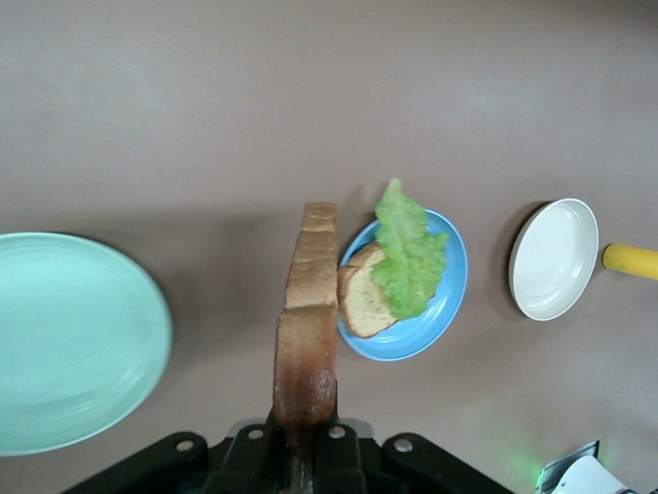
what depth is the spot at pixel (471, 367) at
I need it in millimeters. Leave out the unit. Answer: 627
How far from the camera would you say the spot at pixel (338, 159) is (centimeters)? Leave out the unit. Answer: 44.6
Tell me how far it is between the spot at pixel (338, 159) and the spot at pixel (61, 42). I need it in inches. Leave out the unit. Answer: 10.5
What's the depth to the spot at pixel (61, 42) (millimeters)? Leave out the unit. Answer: 316
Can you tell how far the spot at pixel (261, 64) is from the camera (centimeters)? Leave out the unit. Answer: 38.6
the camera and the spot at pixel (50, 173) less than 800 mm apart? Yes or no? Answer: yes
